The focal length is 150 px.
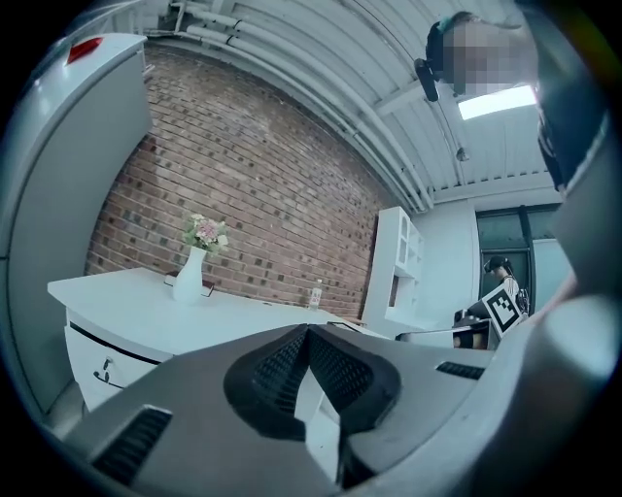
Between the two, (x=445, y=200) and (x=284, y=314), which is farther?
(x=445, y=200)

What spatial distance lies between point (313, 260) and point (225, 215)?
694mm

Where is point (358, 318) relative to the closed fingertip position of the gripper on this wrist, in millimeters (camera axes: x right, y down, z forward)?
(485, 721, 1310)

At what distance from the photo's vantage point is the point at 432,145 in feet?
4.640

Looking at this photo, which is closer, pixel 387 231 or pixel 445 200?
pixel 387 231

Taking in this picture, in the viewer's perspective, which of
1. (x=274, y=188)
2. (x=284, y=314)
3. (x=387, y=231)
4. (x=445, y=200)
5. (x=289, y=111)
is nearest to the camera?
(x=284, y=314)

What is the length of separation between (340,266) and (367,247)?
47.3 cm

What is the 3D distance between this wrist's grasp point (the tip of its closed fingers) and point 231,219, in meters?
0.884

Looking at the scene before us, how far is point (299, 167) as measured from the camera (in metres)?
1.109

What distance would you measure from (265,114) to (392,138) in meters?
1.290

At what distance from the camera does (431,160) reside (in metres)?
1.651

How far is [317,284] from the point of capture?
3.314 feet

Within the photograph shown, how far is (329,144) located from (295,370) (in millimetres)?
1708

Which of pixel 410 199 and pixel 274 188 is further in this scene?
pixel 410 199

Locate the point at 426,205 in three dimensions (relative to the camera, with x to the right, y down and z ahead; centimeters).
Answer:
(199.7, -71.4, 212.6)

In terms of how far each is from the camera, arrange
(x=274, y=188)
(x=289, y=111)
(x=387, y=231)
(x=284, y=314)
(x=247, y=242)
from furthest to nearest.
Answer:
(x=387, y=231), (x=289, y=111), (x=274, y=188), (x=247, y=242), (x=284, y=314)

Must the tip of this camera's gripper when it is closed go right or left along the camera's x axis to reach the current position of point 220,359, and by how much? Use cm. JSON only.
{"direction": "left", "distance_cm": 4.8}

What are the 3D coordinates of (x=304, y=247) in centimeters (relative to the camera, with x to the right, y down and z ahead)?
(-5.2, 0.7, 109.8)

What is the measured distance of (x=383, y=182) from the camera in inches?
75.13

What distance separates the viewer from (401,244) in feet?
4.793

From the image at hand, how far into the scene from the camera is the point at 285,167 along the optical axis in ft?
3.397

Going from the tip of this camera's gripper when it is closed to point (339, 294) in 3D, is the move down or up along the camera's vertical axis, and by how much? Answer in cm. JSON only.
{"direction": "down", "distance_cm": 38.9}

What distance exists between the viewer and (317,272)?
1.154 m

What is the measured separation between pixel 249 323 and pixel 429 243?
8.983 feet

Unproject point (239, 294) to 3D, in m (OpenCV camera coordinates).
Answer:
(-0.437, 0.296, 0.813)

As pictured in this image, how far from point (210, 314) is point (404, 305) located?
80.04 inches

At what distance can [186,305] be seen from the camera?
394 mm
